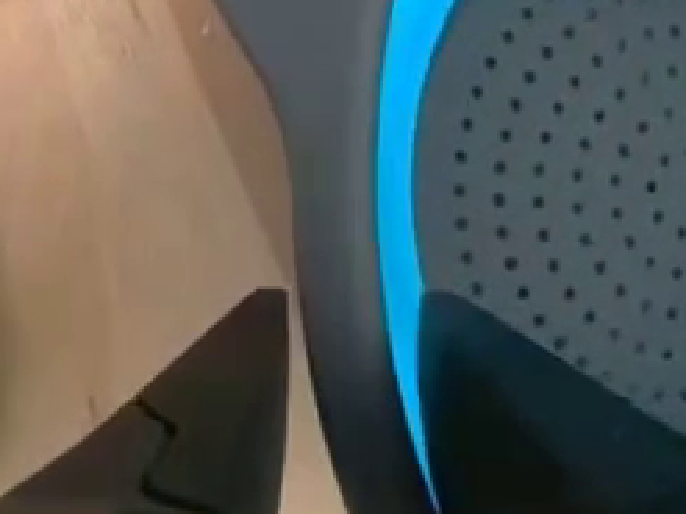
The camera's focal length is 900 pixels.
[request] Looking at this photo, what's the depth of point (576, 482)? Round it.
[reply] 7 centimetres
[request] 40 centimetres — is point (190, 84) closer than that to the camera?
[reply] yep
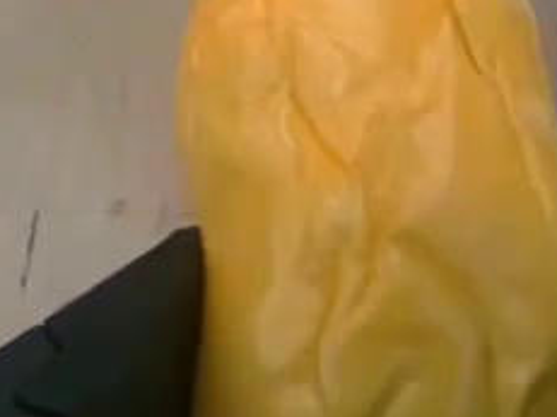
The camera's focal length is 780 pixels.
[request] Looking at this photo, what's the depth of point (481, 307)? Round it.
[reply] 8 centimetres
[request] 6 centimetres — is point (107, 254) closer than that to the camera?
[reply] nope
